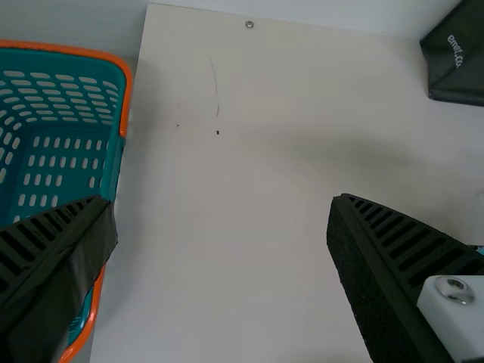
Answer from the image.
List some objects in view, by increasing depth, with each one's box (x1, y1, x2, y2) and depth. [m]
black fabric pouch: [420, 0, 484, 106]; 0.463 m
teal plastic basket: [0, 46, 131, 344]; 0.540 m

